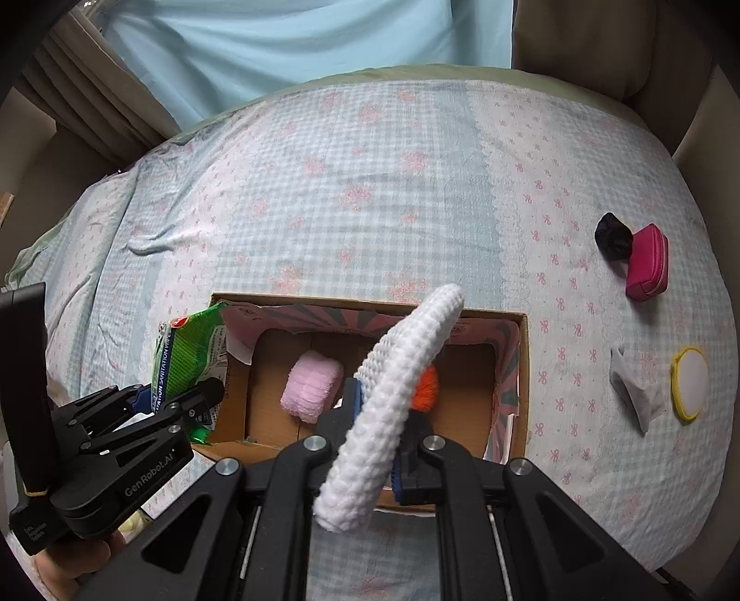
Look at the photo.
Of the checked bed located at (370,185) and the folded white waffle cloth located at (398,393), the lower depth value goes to the folded white waffle cloth.
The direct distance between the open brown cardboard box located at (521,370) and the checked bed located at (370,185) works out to 33.0 centimetres.
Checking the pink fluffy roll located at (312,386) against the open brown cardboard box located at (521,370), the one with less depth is the open brown cardboard box.
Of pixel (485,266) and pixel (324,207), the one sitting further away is pixel (324,207).
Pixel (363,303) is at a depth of 24.4 centimetres.
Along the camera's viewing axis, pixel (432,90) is 43.0 centimetres out.
